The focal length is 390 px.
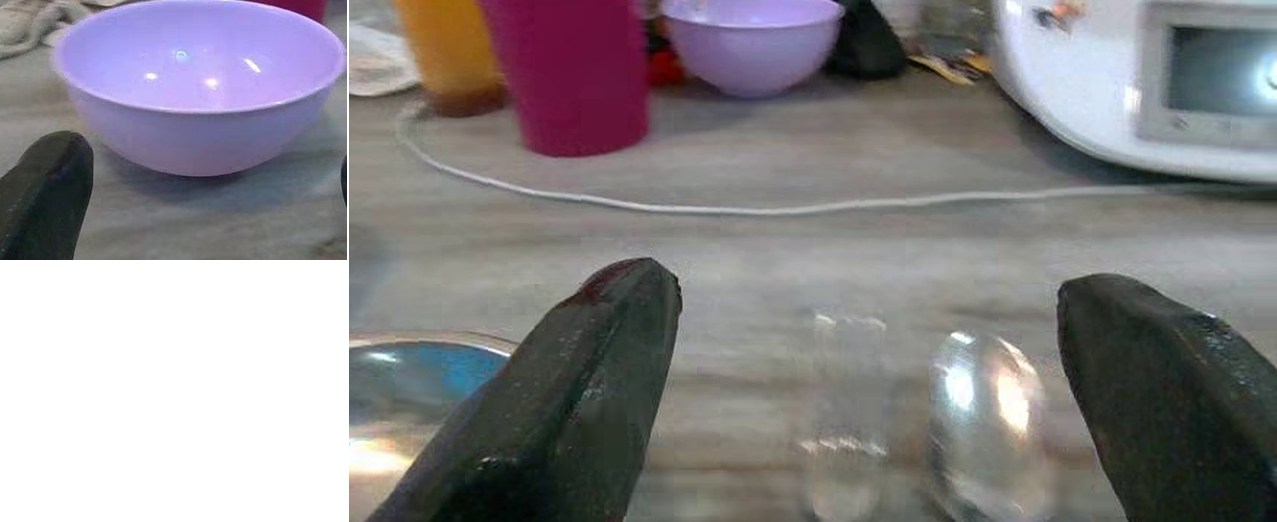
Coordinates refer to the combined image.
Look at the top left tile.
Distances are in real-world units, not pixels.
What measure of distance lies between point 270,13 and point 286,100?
4.30 inches

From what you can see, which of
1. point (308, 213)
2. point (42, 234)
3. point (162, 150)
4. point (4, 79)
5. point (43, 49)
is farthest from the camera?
point (43, 49)

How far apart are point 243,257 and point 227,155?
42mm

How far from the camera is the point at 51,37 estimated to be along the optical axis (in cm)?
35.4

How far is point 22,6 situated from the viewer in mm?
353

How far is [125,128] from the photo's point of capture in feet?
0.499

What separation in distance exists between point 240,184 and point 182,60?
92 mm

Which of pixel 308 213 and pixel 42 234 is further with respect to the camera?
pixel 308 213

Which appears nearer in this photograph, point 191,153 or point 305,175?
point 191,153

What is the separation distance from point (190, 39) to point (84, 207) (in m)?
0.171

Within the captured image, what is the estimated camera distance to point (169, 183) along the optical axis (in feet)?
0.643

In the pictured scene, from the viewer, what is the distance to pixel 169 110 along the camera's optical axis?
13.6 centimetres

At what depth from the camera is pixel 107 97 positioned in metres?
0.144

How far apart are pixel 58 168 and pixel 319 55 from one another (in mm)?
158

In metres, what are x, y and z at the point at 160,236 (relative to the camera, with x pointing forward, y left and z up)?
(0.169, 0.006, -0.046)

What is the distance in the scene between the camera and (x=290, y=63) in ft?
0.698

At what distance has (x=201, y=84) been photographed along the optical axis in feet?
0.774

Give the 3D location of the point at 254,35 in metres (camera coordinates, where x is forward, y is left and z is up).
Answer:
(0.235, -0.049, 0.058)

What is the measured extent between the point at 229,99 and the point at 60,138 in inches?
5.79

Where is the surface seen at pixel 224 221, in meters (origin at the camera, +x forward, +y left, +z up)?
(0.174, -0.023, -0.041)

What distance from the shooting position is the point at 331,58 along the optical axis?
0.182 m

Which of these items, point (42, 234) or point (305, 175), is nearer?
point (42, 234)

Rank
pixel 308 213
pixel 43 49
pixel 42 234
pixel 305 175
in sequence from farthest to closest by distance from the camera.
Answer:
1. pixel 43 49
2. pixel 305 175
3. pixel 308 213
4. pixel 42 234
